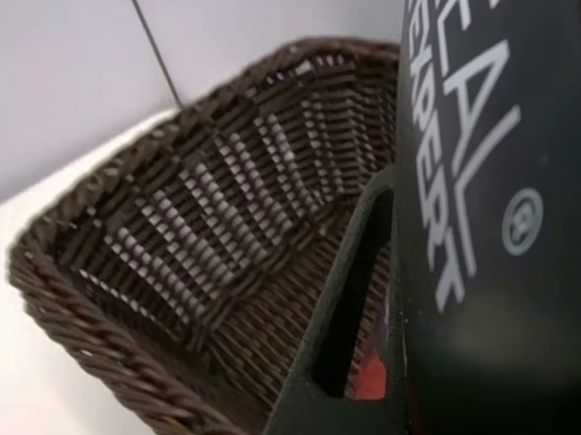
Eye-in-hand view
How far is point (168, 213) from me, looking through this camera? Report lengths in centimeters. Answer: It's about 34.6 centimeters away.
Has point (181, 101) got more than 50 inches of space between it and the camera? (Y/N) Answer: N.
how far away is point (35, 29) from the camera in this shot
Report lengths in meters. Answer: 0.527 meters or so.
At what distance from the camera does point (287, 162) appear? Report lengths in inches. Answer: About 15.1 inches from the camera.
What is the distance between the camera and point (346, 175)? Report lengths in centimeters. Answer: Its depth is about 39.7 centimeters.
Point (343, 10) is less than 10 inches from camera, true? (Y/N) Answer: N.
